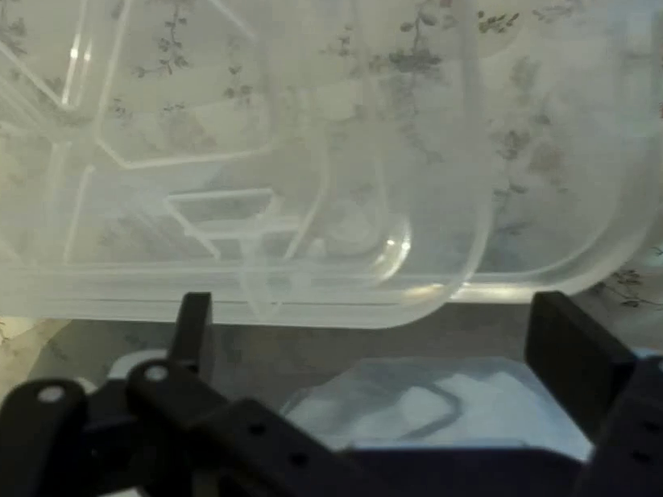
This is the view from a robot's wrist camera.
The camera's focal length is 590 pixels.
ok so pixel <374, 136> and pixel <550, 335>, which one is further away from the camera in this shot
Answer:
pixel <374, 136>
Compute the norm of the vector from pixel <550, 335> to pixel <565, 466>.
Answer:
2.5 inches
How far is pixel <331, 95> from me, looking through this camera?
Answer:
17.8 inches
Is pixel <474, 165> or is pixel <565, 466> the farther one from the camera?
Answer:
pixel <474, 165>
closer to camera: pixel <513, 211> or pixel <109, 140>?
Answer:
pixel <513, 211>
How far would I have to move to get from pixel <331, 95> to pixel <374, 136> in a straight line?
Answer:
1.8 inches
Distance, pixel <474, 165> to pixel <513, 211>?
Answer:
1.7 inches
